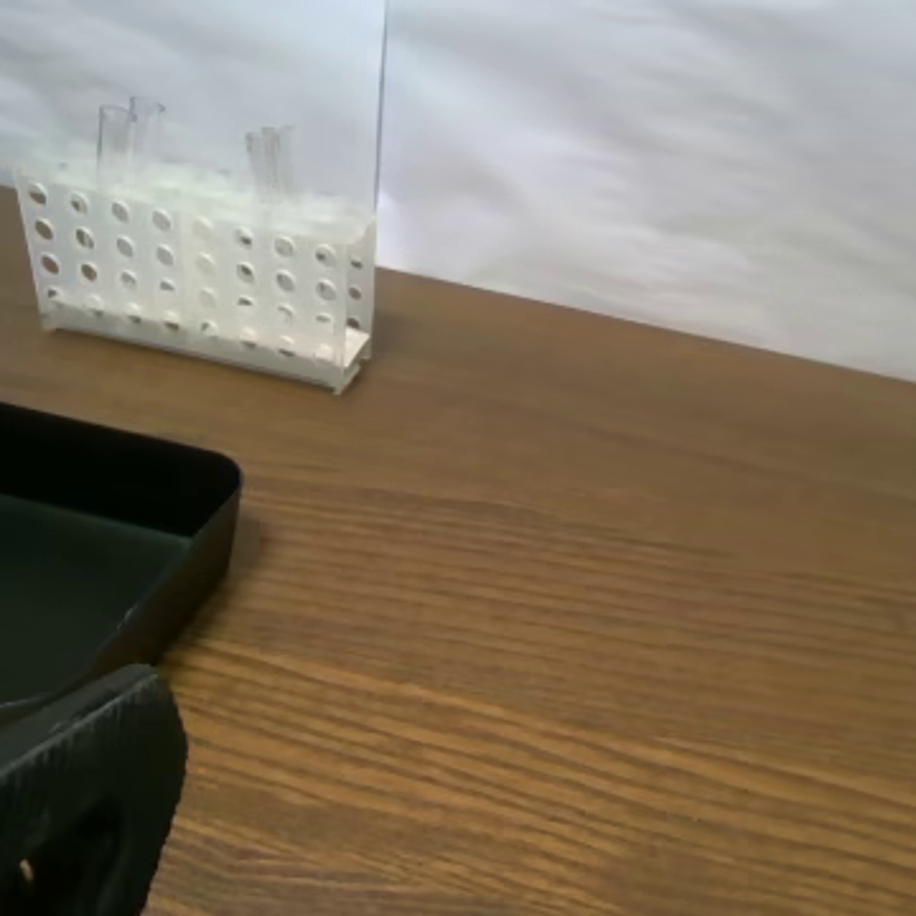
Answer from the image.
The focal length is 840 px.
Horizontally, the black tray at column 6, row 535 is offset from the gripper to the left.
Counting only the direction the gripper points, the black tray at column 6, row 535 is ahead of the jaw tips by 20.3 cm.
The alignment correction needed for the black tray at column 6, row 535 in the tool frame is 23.6 cm to the left and 10.9 cm down.
